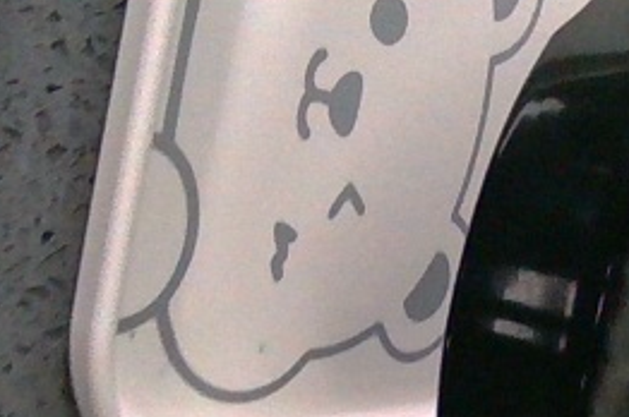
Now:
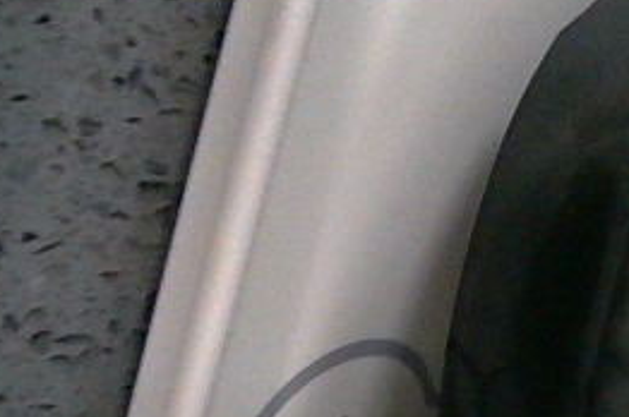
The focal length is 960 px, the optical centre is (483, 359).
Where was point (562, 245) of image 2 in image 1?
moved
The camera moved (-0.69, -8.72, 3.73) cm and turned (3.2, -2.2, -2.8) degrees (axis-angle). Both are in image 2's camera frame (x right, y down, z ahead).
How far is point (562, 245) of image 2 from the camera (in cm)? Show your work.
Same point in image 1: it moved, so can't triangulate
Depth ~ 10.2 cm
